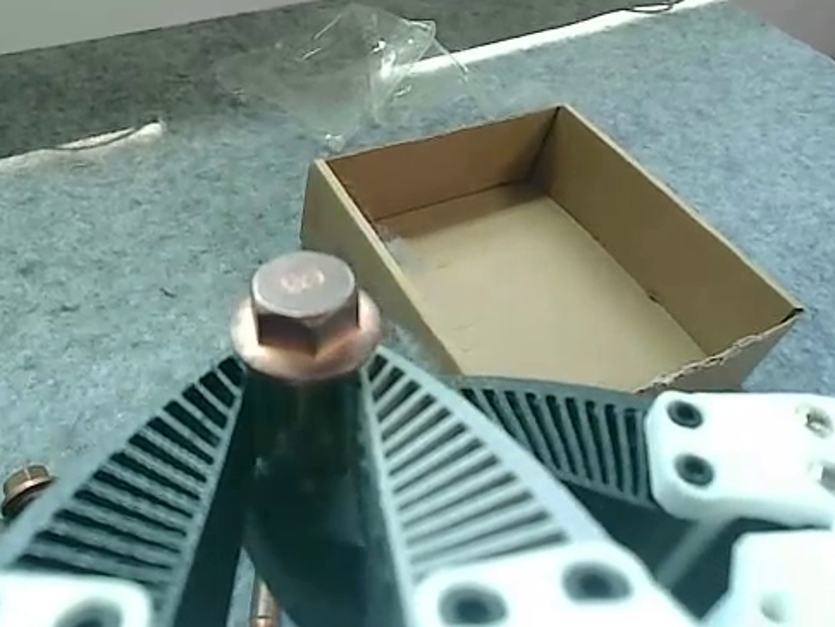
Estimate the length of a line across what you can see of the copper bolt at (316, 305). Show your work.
Actual span ~ 1.8 cm
Opposite edges: (280, 378), (339, 261)
Span in pixels = sqrt((339 - 280)**2 + (378 - 261)**2) = 131 px
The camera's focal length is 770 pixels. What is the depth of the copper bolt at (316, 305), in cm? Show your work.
Depth = focal length * actual span / span in pixels = 770 * 1.8 / 131 = 10.6 cm
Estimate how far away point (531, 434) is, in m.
0.13
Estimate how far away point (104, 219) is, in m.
0.37
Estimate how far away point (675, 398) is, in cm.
12.5
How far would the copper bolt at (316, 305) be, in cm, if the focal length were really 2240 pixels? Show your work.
Depth = focal length * actual span / span in pixels = 2240 * 1.8 / 131 = 30.8 cm
